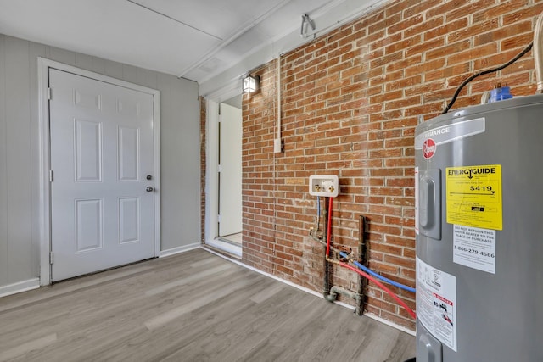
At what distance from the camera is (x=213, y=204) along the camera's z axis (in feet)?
10.9

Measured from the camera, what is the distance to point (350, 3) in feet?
5.64

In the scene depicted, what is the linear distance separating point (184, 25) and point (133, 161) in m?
1.60

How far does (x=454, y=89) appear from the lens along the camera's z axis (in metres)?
1.33

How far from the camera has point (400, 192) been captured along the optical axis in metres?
1.52

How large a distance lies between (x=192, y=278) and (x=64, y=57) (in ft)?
8.49

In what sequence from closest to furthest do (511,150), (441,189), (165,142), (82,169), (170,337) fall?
(511,150), (441,189), (170,337), (82,169), (165,142)

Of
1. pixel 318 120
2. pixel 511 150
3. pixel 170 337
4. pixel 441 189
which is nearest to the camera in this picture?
pixel 511 150

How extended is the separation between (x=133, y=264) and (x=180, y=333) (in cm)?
158

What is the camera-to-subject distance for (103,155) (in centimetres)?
254

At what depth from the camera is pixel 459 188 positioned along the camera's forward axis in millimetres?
741

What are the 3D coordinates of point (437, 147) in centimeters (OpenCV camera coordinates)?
(58, -12, 81)

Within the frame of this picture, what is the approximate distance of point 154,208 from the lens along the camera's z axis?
9.61 feet

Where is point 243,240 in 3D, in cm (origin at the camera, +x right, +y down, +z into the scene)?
(-32, 68, 266)

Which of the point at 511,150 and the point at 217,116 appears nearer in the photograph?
the point at 511,150

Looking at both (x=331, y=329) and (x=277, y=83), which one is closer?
(x=331, y=329)

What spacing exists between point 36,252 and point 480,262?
3283mm

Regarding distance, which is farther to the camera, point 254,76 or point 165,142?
point 165,142

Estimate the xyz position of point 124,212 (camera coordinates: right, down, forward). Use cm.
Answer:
(-172, 37, 270)

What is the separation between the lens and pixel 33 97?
7.20 feet

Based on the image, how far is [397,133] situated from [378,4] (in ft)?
2.97

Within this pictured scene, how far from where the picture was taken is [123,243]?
269 centimetres

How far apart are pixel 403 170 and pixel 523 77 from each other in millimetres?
690
